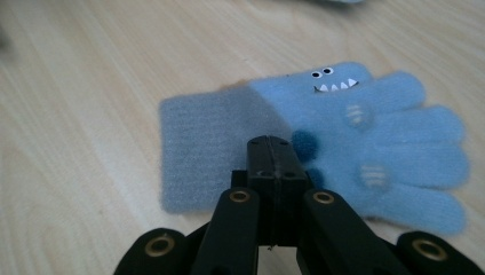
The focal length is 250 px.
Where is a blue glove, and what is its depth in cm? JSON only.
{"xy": [344, 138], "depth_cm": 12.1}
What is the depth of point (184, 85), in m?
0.138
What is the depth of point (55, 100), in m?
0.142
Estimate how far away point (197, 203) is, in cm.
11.6
